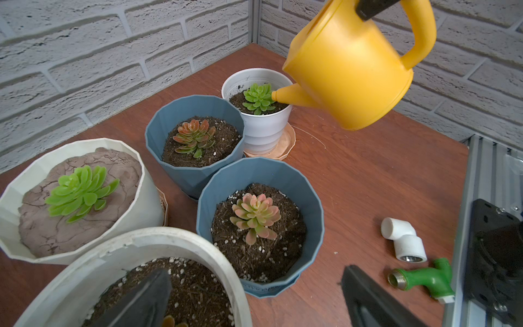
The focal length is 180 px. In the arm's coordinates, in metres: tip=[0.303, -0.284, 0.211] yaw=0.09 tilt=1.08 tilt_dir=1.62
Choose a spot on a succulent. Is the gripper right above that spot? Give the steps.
Succulent: pixel (255, 210)
Where the gripper would land: (250, 286)
Offset right in the picture ≈ 0.005 m
Offset up in the picture ≈ 0.078 m
Picture right, in the arm's axes = (cos(yaw), sin(yaw)) = (cos(0.09), sin(0.09)) = (0.996, 0.090)
Picture up, in the arm's axes = (-sin(yaw), cos(yaw)) = (-0.090, 0.996)
Move = offset right * picture right + offset up * picture up = 0.005 * (0.996, 0.090) + 0.078 * (-0.090, 0.996) = (-0.002, 0.078) m
Target = tip + move = (0.303, -0.284) + (-0.002, 0.078) = (0.301, -0.206) m
Length of the move = sqrt((-0.002)^2 + 0.078^2) = 0.078 m
Lined up (within 0.02 m)? 0.078 >= 0.02, so no
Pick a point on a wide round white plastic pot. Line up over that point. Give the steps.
Wide round white plastic pot: pixel (62, 305)
Where the gripper would land: (250, 286)
Offset right in the picture ≈ -0.149 m
Offset up in the picture ≈ -0.014 m
Picture right, in the arm's axes = (cos(yaw), sin(yaw)) = (cos(0.09), sin(0.09)) = (0.996, 0.090)
Picture up, in the arm's axes = (-sin(yaw), cos(yaw)) = (-0.090, 0.996)
Move = offset right * picture right + offset up * picture up = -0.149 * (0.996, 0.090) + (-0.014) * (-0.090, 0.996) = (-0.147, -0.027) m
Target = tip + move = (0.303, -0.284) + (-0.147, -0.027) = (0.156, -0.311) m
Length of the move = sqrt((-0.147)^2 + (-0.027)^2) = 0.149 m
Lined up already (within 0.02 m)? 0.149 >= 0.02, so no
